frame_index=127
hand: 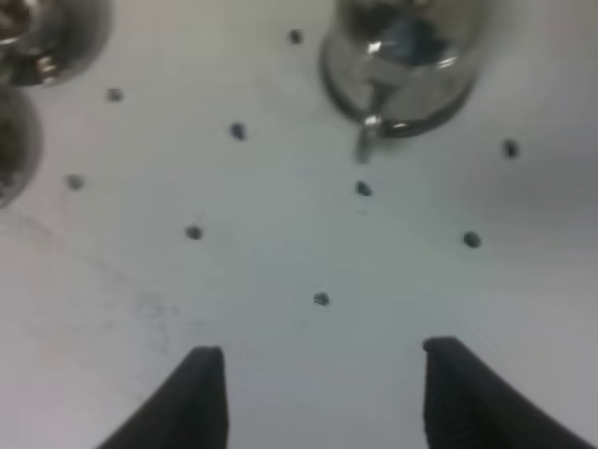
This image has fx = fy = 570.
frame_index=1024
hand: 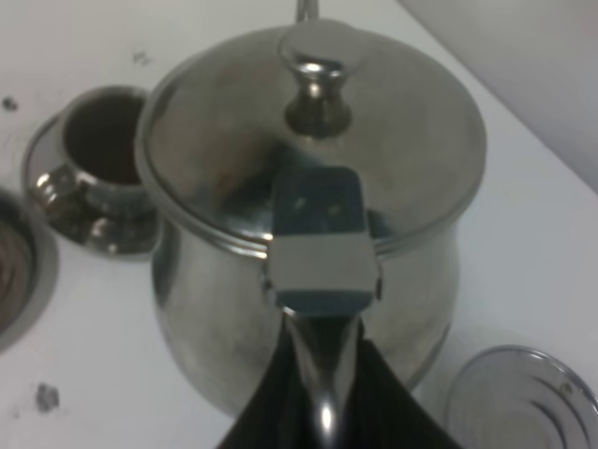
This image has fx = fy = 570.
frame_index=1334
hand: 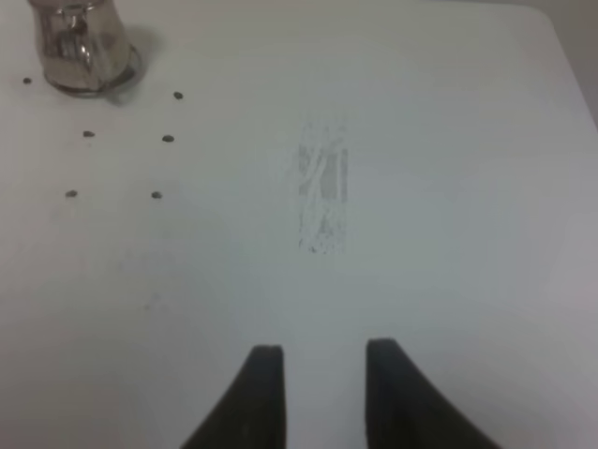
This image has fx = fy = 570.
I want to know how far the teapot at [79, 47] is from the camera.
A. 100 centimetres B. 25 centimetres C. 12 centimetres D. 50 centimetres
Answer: D
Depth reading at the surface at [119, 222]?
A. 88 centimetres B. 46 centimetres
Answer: B
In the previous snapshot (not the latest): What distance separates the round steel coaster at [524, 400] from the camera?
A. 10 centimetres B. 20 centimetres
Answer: A
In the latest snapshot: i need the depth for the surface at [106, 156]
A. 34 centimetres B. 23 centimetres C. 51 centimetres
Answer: C
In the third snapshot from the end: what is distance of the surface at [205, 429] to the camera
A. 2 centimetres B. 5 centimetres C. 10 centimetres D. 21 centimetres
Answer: C
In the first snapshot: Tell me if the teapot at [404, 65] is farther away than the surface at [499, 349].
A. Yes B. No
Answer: B
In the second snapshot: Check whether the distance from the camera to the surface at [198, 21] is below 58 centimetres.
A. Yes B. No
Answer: A
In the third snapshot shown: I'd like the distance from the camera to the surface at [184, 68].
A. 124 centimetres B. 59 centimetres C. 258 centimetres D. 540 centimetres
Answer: B
